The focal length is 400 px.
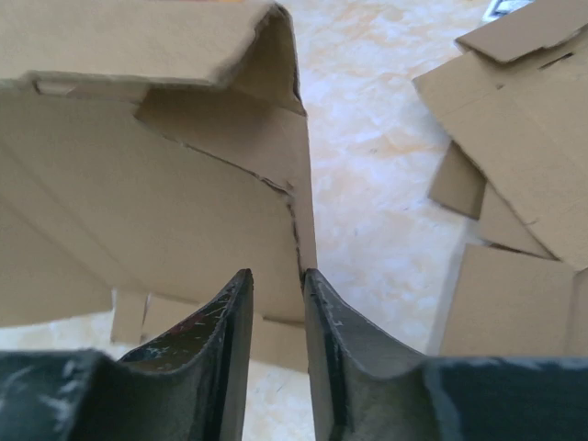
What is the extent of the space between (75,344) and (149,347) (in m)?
0.284

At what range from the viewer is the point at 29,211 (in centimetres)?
20.7

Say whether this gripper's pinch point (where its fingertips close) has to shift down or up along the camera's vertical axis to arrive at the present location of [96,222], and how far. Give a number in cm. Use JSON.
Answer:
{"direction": "up", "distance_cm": 2.0}

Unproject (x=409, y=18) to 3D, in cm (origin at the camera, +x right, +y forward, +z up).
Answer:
(12.8, 44.0, 22.3)

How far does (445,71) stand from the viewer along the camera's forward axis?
0.316 meters

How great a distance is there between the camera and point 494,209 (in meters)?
0.266

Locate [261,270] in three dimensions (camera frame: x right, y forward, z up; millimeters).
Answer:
(-18, 215, -27)

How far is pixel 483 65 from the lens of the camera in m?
0.314

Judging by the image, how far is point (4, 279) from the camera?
262 mm

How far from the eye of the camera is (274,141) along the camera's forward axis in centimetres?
12.9

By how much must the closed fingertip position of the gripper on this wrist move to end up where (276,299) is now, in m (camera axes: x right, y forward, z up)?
(-0.005, 0.095, -0.027)

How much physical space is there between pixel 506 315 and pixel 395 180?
0.141 meters

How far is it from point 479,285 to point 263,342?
0.147m

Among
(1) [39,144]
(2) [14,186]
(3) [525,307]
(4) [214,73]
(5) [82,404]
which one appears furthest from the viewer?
(3) [525,307]

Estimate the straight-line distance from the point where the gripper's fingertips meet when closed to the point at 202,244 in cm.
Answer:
7.7

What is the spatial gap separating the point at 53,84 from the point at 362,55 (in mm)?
377

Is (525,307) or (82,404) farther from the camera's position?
(525,307)

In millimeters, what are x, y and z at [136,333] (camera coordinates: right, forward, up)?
(-119, 296, -85)

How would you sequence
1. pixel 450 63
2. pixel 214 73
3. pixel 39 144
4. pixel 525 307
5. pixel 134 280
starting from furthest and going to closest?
pixel 450 63
pixel 134 280
pixel 525 307
pixel 39 144
pixel 214 73

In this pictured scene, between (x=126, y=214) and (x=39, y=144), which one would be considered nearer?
(x=39, y=144)

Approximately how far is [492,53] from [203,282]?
0.277 m

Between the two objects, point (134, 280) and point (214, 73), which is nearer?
point (214, 73)

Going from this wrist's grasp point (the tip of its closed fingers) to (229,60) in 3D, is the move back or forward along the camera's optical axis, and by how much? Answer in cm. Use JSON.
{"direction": "back", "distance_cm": 5.9}

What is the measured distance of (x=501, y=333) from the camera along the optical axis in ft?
0.738

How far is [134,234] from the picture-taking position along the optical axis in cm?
22.0

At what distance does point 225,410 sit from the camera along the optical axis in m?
0.080

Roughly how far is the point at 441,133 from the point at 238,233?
23.5cm
